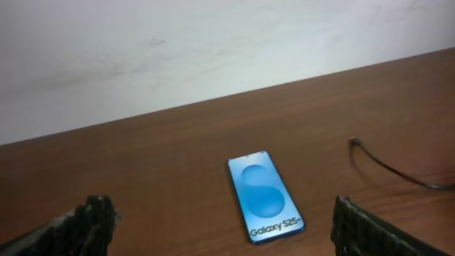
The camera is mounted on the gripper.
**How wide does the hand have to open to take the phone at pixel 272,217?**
It's about 7.3 centimeters across.

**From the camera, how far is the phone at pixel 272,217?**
Roughly 31.4 centimeters from the viewpoint.

